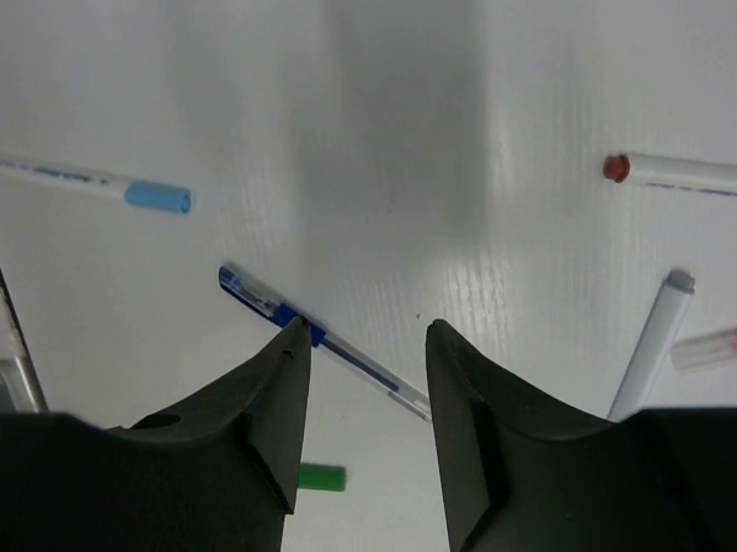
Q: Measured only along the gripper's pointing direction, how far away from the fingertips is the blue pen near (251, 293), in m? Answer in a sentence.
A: The blue pen near (251, 293) lies ahead of the gripper tips, along the gripper axis, by 0.076 meters.
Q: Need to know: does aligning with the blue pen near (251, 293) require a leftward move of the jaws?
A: yes
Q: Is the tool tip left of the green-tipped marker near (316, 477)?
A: no
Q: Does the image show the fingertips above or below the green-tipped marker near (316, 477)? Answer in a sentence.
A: In the image, the fingertips are above the green-tipped marker near (316, 477).
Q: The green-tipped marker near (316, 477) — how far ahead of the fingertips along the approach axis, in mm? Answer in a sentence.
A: Only counting the approach direction, the green-tipped marker near (316, 477) is forward of the fingertip plane by 10 millimeters.
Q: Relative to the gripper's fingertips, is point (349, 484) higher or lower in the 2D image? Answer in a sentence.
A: Point (349, 484) is lower in the 2D image.
